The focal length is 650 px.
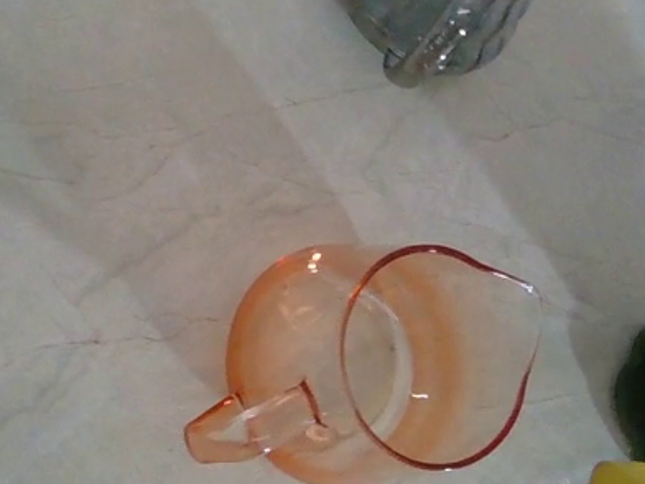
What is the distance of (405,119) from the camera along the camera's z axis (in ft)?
1.131

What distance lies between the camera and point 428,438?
30.5cm

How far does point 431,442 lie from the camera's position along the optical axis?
0.999 ft

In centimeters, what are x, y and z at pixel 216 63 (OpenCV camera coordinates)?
(-5.1, -8.5, 30.5)

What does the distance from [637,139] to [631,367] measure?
5.64 inches

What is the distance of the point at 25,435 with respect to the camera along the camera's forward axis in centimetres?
23.4

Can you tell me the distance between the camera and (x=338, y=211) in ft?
1.034

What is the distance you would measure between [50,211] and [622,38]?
0.368 meters

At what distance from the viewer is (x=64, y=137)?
0.873 feet

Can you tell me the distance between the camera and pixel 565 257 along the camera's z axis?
0.370 m

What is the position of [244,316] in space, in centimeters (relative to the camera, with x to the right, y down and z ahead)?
(-3.4, 3.3, 27.9)

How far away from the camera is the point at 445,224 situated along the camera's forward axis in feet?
1.117

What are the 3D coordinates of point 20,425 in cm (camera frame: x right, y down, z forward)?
(-11.5, 7.0, 23.4)

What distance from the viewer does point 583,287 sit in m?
0.371

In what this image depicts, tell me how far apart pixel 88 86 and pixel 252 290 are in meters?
0.115

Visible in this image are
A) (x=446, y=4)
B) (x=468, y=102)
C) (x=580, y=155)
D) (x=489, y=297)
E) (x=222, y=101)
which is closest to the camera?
(x=446, y=4)

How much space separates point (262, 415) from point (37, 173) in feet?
0.459

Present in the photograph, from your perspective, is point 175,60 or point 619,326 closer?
point 175,60

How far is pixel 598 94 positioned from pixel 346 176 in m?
0.188

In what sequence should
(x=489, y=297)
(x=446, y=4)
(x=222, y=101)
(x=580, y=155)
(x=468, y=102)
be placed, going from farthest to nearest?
(x=580, y=155)
(x=468, y=102)
(x=489, y=297)
(x=222, y=101)
(x=446, y=4)

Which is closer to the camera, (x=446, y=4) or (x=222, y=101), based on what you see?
(x=446, y=4)

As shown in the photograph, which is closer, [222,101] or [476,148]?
[222,101]

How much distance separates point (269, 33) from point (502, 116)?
14.1 centimetres
